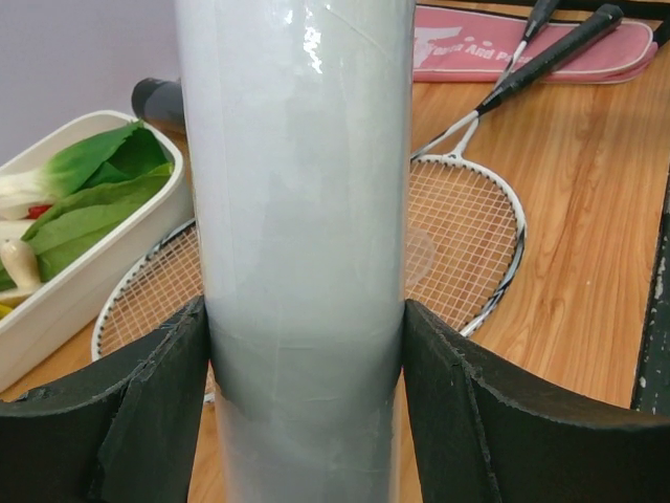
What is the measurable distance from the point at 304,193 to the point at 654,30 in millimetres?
604

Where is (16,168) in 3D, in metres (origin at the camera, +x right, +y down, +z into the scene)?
(-0.411, -0.107, 0.558)

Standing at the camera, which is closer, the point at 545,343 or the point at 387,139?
the point at 387,139

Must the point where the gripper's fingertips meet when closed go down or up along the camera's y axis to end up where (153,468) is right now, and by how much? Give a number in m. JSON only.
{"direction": "down", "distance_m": 0.024}

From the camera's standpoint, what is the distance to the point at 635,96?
1.581 feet

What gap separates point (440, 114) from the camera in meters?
0.541

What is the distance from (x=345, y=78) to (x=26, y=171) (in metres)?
0.630

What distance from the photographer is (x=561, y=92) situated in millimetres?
513

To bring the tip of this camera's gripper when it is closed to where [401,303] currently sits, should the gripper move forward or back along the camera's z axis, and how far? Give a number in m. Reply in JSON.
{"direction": "back", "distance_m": 0.022}

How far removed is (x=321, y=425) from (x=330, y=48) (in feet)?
0.304

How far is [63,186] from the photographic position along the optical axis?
49.2 centimetres

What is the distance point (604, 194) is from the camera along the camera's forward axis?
41.5cm

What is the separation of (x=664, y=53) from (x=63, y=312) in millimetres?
689

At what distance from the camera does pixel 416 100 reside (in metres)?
0.571

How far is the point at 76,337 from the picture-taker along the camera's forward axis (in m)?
0.453

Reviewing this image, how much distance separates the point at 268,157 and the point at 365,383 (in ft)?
0.211

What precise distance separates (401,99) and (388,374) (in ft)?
0.240

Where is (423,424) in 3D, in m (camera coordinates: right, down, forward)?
(0.023, 0.045, 0.118)

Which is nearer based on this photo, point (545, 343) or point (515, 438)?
point (515, 438)

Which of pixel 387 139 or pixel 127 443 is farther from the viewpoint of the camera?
pixel 387 139

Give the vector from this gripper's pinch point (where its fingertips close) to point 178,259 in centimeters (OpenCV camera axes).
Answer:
(-15.5, -1.1, 31.7)

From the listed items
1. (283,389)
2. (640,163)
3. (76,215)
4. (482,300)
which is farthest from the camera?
(76,215)

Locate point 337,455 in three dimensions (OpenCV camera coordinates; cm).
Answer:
(0.1, 5.7, 12.5)

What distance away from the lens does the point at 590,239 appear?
0.389m

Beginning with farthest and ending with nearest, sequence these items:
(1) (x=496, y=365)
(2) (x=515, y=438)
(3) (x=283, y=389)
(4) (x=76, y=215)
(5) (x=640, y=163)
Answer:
1. (4) (x=76, y=215)
2. (5) (x=640, y=163)
3. (3) (x=283, y=389)
4. (1) (x=496, y=365)
5. (2) (x=515, y=438)

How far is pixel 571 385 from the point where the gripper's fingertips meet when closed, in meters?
0.255

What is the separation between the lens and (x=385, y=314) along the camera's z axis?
12.0 centimetres
